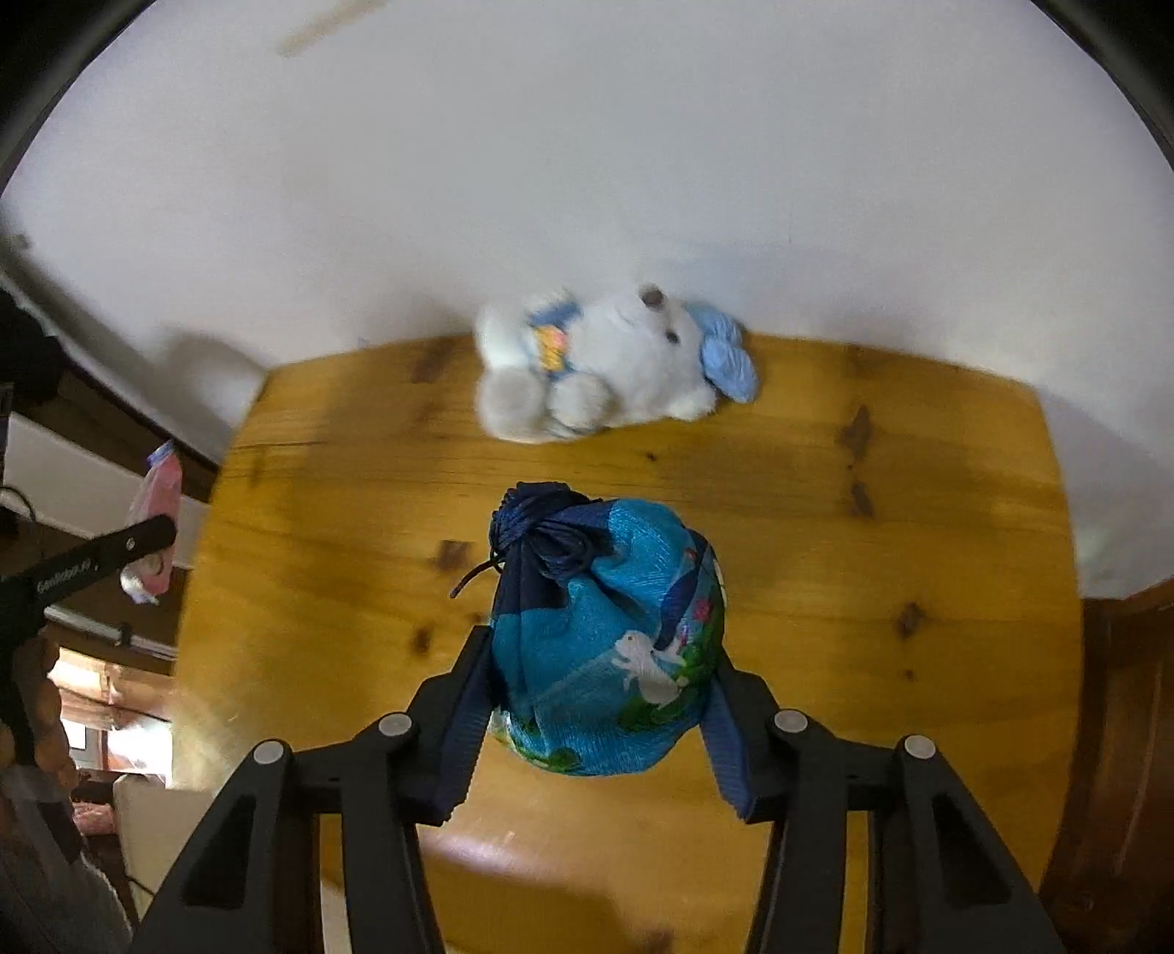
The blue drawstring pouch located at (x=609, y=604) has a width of 2.1 inches.
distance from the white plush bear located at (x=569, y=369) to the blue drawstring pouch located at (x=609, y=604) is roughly 5.2 inches
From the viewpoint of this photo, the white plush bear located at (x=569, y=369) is 7.7 inches away.
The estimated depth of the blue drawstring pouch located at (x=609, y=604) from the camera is 3.8 inches.
